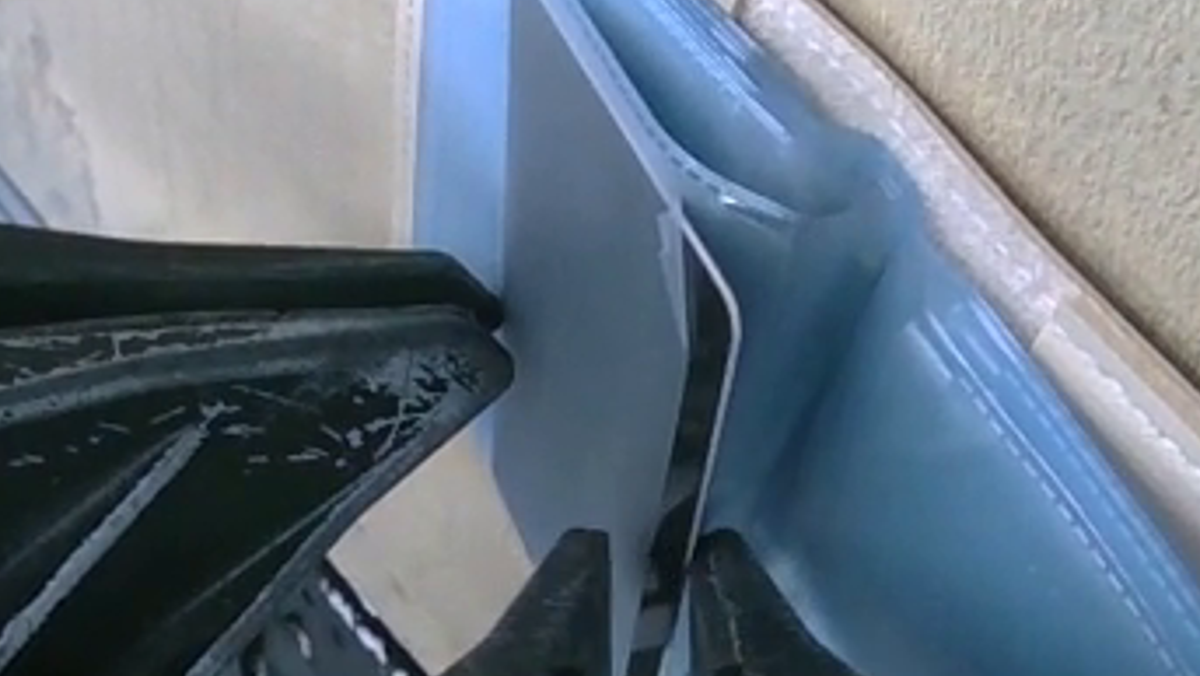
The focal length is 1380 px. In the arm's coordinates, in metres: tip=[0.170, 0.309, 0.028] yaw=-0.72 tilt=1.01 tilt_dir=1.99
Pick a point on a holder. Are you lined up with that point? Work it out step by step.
Holder: pixel (1019, 495)
Going straight down, the gripper lands at: (773, 505)
Offset right in the image ≈ 0.037 m
Offset up in the image ≈ 0.023 m
Image right, in the arm's axes = (cos(yaw), sin(yaw)) = (cos(-0.72), sin(-0.72)) = (0.752, -0.659)
Image up, in the arm's axes = (-sin(yaw), cos(yaw)) = (0.659, 0.752)
Move = offset right · image right + offset up · image up = 0.037 · (0.752, -0.659) + 0.023 · (0.659, 0.752) = (0.043, -0.007) m
Target = tip + move = (0.170, 0.309) + (0.043, -0.007) = (0.213, 0.302) m
Length of the move = √(0.043² + (-0.007)²) = 0.044 m
Lined up (within 0.02 m)? 0.044 ≥ 0.02, so no
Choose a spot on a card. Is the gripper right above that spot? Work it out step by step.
Card: pixel (586, 306)
Going straight down, the gripper lands at: (773, 505)
Offset right in the image ≈ -0.019 m
Offset up in the image ≈ 0.020 m
Image right, in the arm's axes = (cos(yaw), sin(yaw)) = (cos(-0.72), sin(-0.72)) = (0.752, -0.659)
Image up, in the arm's axes = (-sin(yaw), cos(yaw)) = (0.659, 0.752)
Move = offset right · image right + offset up · image up = -0.019 · (0.752, -0.659) + 0.020 · (0.659, 0.752) = (-0.001, 0.028) m
Target = tip + move = (0.170, 0.309) + (-0.001, 0.028) = (0.169, 0.337) m
Length of the move = √((-0.001)² + 0.028²) = 0.028 m
Lined up (within 0.02 m)? 0.028 ≥ 0.02, so no
